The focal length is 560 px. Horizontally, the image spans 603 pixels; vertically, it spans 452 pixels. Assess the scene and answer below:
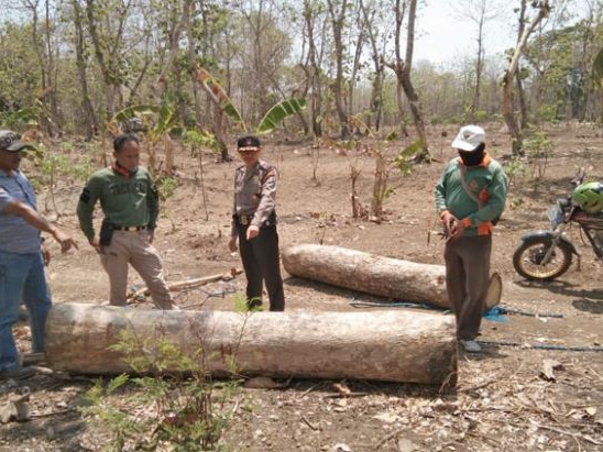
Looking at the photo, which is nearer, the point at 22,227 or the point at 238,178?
the point at 22,227

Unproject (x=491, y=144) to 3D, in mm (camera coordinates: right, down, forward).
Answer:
(5893, -2527, 17234)

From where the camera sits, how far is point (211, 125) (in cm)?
2314

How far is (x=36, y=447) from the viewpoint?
3116 mm

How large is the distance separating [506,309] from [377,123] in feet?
66.8

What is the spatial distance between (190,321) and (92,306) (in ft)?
2.82

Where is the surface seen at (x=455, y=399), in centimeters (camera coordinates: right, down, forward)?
(96, 109, 348)

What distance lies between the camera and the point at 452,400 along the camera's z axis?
3.47m

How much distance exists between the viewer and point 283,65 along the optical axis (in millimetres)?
35045

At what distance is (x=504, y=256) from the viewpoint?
23.5 feet

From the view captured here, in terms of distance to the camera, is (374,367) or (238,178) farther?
(238,178)

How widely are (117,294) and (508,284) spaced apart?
4240 mm

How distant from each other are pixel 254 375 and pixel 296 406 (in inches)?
16.3

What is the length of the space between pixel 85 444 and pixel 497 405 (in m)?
2.42

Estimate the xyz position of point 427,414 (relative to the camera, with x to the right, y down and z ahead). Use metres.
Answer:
(0.76, 1.13, 3.34)

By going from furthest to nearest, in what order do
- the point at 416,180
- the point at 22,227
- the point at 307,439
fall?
the point at 416,180
the point at 22,227
the point at 307,439

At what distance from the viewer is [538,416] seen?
3.29 m

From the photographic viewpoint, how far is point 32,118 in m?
14.9

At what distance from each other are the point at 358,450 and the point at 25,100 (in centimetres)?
3040

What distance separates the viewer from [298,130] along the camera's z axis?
27733 mm

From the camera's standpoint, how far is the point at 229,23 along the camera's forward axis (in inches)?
1154

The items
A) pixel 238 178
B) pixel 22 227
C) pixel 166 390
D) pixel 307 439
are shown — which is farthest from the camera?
pixel 238 178

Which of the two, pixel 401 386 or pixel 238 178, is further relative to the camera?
pixel 238 178
